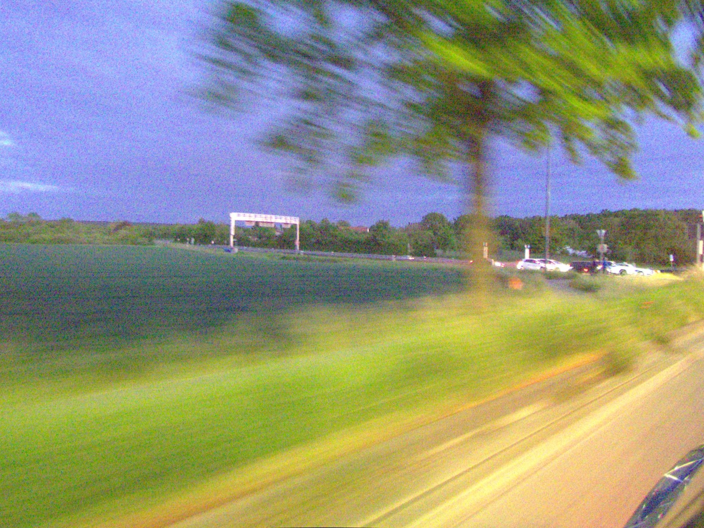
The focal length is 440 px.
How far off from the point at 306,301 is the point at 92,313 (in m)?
8.81

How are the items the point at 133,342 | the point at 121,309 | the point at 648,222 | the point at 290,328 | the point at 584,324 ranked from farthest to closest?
the point at 648,222
the point at 121,309
the point at 290,328
the point at 133,342
the point at 584,324

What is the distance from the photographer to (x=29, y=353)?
10.3m

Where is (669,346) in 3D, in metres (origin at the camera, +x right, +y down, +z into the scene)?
(5.10, 1.27, 7.37)

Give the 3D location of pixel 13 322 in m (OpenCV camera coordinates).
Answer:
(-11.16, 1.85, 13.78)

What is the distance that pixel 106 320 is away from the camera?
1448 cm

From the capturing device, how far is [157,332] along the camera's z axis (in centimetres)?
1286

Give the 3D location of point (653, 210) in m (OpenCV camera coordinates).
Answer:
(52.99, -9.18, 80.27)

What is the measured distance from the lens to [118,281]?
2853cm

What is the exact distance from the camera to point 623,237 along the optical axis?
80816mm

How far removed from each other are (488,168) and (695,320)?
5.89 meters

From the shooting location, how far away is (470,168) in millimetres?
6730

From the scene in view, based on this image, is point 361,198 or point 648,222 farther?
point 648,222

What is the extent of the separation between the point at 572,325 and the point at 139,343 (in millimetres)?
10925

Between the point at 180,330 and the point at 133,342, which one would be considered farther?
the point at 180,330

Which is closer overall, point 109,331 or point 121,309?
point 109,331

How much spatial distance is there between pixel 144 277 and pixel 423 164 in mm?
30861

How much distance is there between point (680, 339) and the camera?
7.70 m

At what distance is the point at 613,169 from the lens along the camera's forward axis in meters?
8.91

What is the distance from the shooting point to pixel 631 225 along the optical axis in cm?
8188

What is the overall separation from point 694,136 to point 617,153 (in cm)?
113

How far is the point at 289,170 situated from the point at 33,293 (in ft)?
67.6

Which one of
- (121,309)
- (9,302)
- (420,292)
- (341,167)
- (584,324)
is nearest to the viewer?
(584,324)
